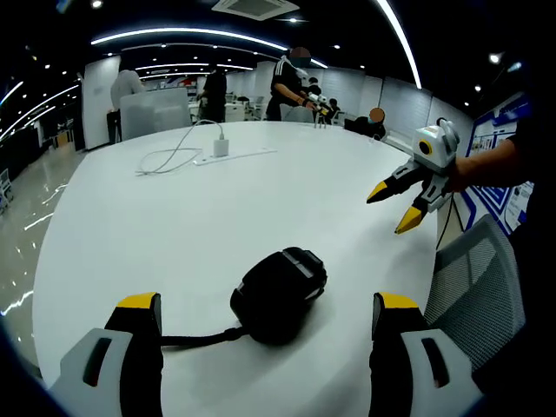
From the lens, the surface at (389, 173) is about 67.5 cm away.
In this photo, of the surface at (228, 315) and the surface at (220, 200), the more distant one is the surface at (220, 200).
Depth-wise, the surface at (186, 114) exceeds the surface at (330, 343) by 76.0 cm.
The surface at (186, 78) has a depth from the camera of 452.6 cm.
The scene depth at the surface at (380, 263) is 25.3 cm.
The distance of the surface at (228, 315) from the surface at (186, 78) is about 700.1 cm.
The real-world distance between the surface at (330, 343) and the surface at (186, 114) is approximately 120.8 cm.
